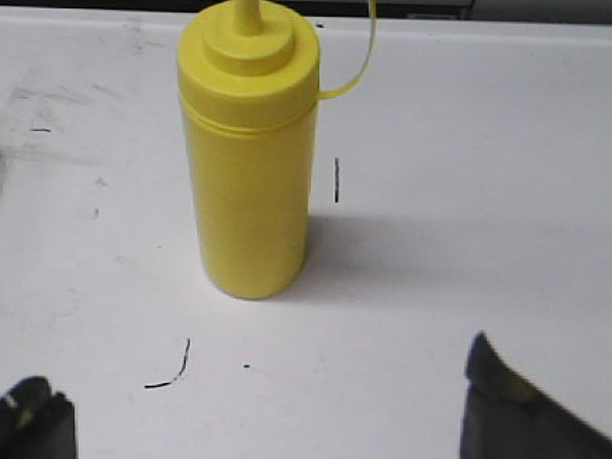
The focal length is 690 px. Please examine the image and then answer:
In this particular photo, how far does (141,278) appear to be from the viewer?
0.406 m

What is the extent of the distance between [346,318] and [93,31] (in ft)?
0.996

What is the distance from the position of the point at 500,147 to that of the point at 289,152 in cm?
22.5

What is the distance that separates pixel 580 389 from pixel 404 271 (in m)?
0.111

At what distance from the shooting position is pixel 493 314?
0.405 m

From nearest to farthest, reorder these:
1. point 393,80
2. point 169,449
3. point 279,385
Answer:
point 169,449 < point 279,385 < point 393,80

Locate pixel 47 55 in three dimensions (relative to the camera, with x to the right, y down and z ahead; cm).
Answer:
(-19.4, -13.0, 50.8)

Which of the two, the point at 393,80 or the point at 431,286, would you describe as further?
the point at 393,80

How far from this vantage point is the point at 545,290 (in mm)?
416

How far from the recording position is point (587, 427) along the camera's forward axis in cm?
9.4

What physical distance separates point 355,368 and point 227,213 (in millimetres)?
117

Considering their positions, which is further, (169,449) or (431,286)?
(431,286)

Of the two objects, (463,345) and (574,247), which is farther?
(574,247)

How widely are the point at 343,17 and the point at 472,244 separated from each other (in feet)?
0.738

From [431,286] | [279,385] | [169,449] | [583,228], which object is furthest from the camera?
[583,228]

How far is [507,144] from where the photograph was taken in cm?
47.9

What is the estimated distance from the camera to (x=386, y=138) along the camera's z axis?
1.569 feet

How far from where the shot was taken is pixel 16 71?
498 millimetres

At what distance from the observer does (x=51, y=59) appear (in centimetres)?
50.6

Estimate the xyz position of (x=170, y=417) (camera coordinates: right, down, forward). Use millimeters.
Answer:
(-71, 98, 359)

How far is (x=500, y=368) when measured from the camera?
0.369 ft

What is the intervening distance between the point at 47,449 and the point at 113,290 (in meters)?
0.310

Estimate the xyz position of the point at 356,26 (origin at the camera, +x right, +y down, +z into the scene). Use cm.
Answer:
(3.9, -15.7, 54.1)
